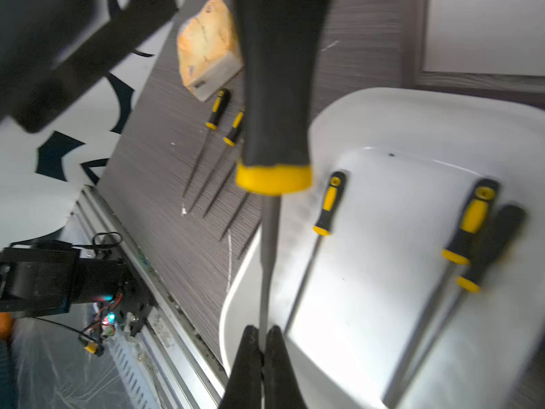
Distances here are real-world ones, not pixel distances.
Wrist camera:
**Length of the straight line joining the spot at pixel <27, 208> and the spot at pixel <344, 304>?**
69.0 centimeters

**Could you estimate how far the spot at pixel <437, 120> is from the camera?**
16.1 centimeters

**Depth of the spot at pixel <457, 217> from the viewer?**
17.5 centimeters

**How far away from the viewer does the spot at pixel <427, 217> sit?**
18.5 centimeters

